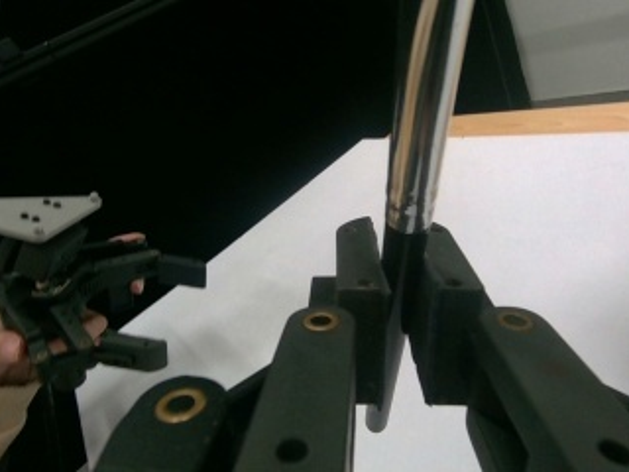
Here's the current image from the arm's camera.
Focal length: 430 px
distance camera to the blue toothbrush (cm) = not in frame
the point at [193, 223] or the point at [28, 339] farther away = point at [193, 223]
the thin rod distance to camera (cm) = 7.1
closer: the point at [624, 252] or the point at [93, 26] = point at [624, 252]
